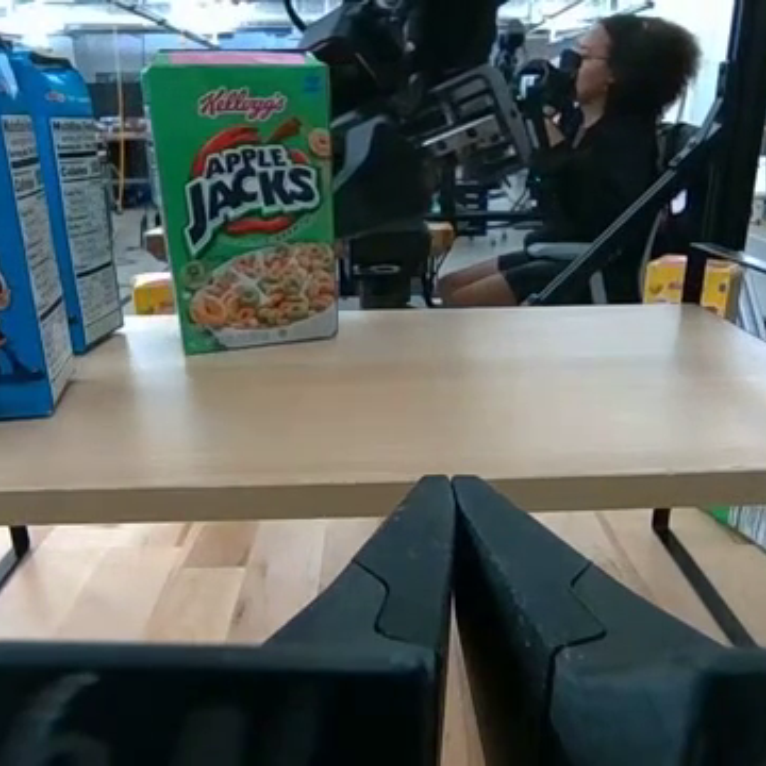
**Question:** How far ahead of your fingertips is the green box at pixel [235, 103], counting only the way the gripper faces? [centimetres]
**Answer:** 19.9 centimetres along the approach axis.

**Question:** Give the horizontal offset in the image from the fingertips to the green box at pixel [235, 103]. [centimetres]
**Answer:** For the green box at pixel [235, 103]: 7.4 centimetres to the left.

